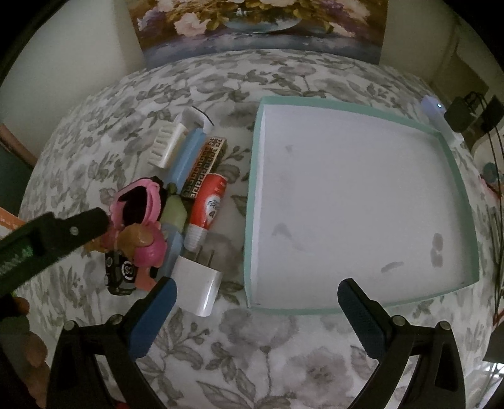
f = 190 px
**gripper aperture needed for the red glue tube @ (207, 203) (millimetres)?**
Approximately 22 millimetres

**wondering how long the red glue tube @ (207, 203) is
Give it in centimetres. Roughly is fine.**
Approximately 8 centimetres

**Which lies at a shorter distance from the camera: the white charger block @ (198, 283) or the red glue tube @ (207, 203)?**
The white charger block

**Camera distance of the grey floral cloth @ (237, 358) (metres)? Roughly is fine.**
Approximately 0.14 metres

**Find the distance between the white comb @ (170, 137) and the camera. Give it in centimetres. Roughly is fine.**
Approximately 17 centimetres

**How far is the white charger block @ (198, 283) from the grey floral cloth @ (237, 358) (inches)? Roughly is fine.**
Approximately 3 inches

